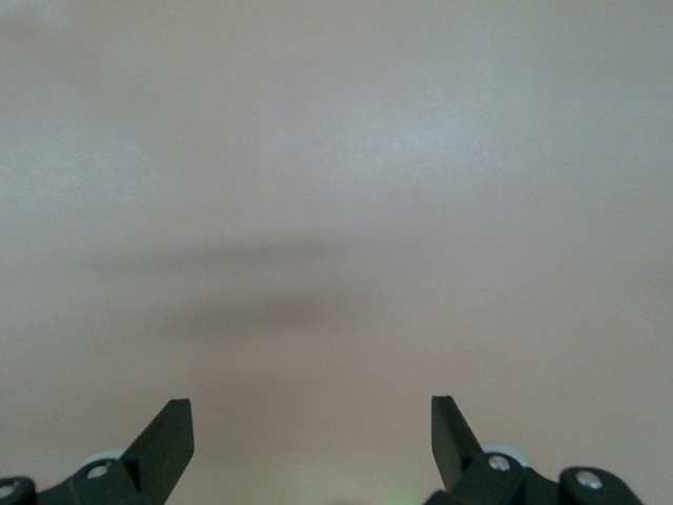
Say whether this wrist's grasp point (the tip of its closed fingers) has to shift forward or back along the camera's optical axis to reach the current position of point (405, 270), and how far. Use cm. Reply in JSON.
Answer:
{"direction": "forward", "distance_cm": 46.8}

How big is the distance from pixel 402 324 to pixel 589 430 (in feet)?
1.194

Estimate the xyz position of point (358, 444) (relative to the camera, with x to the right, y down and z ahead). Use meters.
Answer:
(0.032, 0.322, 0.686)

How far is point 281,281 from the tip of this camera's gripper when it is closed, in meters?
0.486

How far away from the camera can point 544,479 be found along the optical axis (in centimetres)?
10.6

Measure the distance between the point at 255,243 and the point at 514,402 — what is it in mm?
494

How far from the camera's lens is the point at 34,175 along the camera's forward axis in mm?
623

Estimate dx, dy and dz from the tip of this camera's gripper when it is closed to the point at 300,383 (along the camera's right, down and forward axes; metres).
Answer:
(-0.053, 0.153, 0.506)

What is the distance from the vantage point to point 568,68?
1.858 ft

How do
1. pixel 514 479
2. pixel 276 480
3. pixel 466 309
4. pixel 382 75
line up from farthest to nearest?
pixel 276 480, pixel 466 309, pixel 382 75, pixel 514 479

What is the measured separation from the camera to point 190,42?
580 millimetres

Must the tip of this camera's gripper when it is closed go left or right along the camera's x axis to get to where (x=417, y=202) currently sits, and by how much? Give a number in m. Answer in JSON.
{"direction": "right", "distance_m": 0.129}

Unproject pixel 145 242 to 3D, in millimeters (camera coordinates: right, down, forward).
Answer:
(-304, -18, 637)

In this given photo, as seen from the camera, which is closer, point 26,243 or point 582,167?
point 582,167

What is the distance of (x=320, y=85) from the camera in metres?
0.585

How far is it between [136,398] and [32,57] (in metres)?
0.549

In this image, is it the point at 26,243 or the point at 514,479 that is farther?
the point at 26,243

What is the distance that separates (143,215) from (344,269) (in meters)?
0.324

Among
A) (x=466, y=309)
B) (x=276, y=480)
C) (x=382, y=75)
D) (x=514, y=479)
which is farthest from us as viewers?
(x=276, y=480)

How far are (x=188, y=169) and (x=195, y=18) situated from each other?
0.213m

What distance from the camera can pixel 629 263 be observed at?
0.614 m

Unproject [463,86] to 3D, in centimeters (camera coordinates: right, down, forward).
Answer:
(17.7, -23.8, 57.7)

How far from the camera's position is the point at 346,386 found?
26.34 inches

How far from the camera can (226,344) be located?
2.174 ft

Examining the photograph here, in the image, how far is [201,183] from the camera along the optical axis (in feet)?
2.030

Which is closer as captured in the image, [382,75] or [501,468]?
[501,468]

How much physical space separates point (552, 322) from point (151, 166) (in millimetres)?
666
